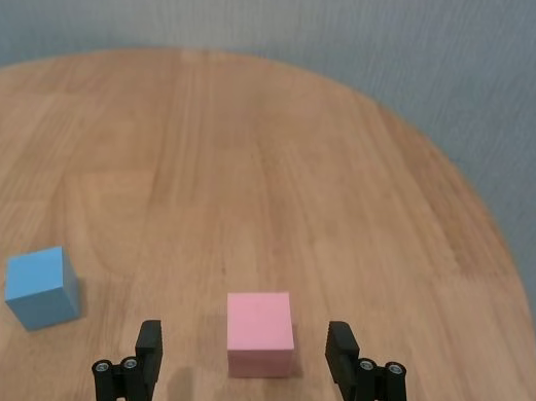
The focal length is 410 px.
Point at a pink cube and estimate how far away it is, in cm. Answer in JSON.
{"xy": [260, 333], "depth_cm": 18.4}
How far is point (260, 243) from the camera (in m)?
0.264
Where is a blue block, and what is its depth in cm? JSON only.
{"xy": [40, 279], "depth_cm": 21.4}
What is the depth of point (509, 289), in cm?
22.8
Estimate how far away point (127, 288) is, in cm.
24.3
